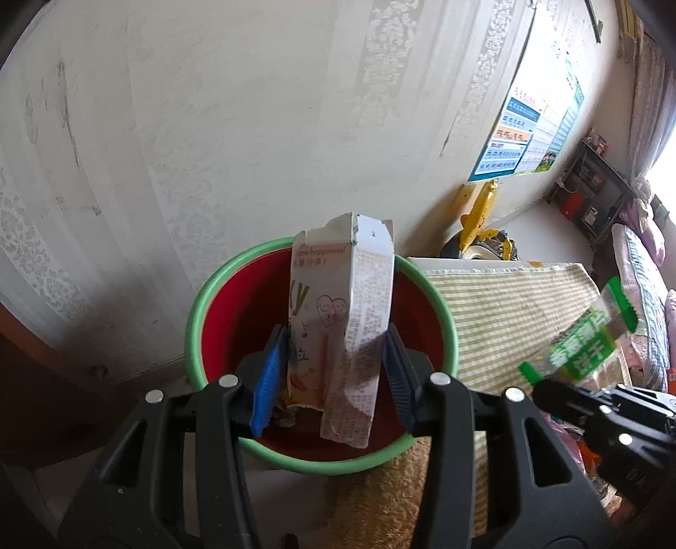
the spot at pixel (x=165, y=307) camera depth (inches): 15.0
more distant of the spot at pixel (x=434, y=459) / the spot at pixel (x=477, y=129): spot at pixel (x=477, y=129)
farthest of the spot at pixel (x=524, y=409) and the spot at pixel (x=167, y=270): spot at pixel (x=167, y=270)
